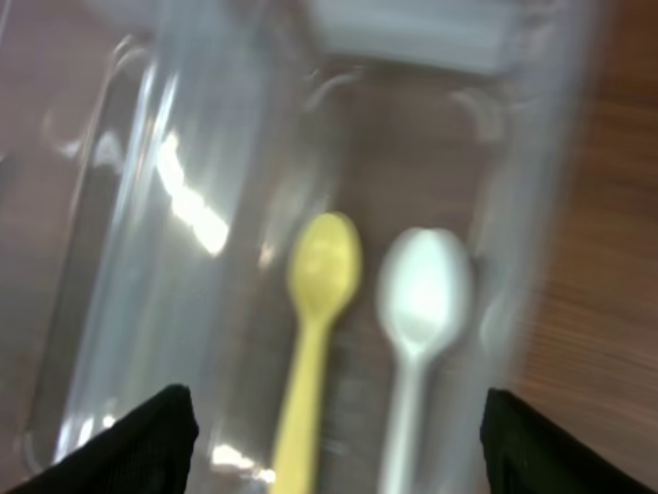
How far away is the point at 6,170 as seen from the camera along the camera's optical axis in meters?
0.308

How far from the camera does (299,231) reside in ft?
0.825

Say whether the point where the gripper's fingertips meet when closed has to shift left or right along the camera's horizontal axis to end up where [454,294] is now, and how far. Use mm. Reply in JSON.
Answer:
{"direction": "right", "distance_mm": 59}

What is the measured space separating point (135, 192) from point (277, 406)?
6.20 inches

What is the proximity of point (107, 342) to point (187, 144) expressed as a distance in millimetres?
132

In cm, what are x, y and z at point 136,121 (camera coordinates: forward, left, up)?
(28.4, 12.3, 8.0)

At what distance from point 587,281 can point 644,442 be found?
0.078 m

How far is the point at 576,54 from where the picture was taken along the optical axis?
0.222 metres

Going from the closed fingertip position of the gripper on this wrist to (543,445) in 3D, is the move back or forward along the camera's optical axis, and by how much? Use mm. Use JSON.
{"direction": "back", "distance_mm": 27}

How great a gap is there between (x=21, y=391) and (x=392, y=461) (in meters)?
0.243

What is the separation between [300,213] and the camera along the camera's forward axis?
25.2cm

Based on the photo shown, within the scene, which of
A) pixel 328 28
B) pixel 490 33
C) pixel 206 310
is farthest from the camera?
pixel 206 310

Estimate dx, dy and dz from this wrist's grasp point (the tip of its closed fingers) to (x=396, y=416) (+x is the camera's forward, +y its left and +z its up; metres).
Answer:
(0.136, -0.034, -0.054)

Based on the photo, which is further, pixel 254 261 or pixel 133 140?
pixel 133 140

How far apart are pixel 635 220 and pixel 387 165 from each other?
4.90 inches

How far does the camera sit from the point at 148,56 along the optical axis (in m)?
0.284

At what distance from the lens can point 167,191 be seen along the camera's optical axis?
0.900ft

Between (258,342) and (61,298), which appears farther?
(61,298)

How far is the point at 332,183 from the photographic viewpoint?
0.249 meters

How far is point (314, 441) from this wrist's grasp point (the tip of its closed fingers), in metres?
0.161

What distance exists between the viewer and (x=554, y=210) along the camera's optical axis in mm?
219

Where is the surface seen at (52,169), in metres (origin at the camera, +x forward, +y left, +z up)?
(0.298, 0.185, 0.052)

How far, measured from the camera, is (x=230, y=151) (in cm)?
26.5

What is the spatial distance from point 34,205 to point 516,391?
0.317 metres

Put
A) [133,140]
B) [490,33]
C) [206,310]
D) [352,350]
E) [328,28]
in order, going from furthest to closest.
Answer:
[133,140] → [206,310] → [352,350] → [328,28] → [490,33]

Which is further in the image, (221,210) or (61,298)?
(61,298)

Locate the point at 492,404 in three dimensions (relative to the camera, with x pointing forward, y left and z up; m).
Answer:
(0.089, -0.033, -0.032)
